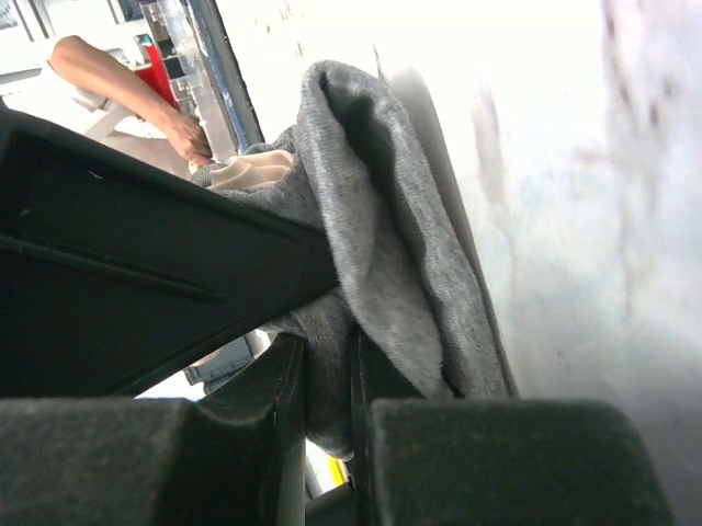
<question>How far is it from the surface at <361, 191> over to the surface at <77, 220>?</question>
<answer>61 mm</answer>
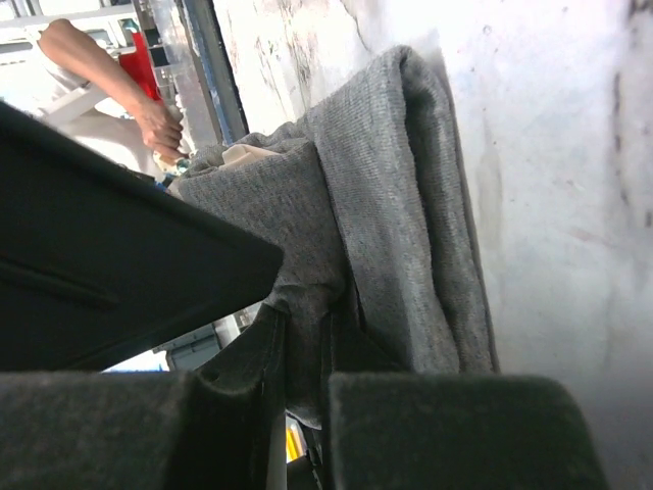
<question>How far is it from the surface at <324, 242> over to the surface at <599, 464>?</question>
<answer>83 mm</answer>
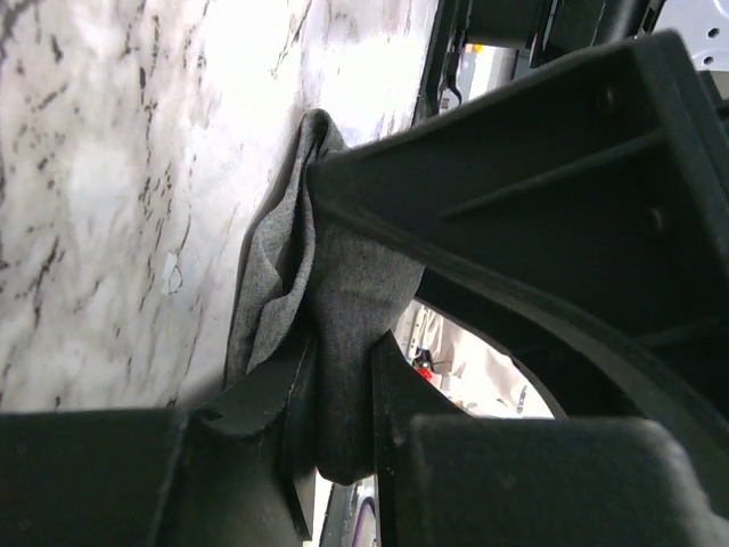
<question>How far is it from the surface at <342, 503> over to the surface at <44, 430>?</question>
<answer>348 mm</answer>
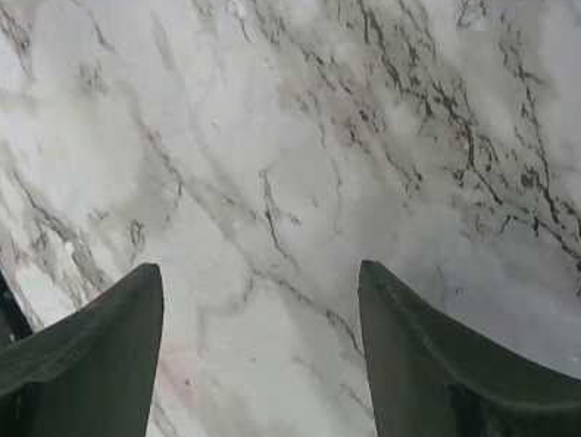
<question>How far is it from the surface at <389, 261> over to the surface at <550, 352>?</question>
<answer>48 mm</answer>
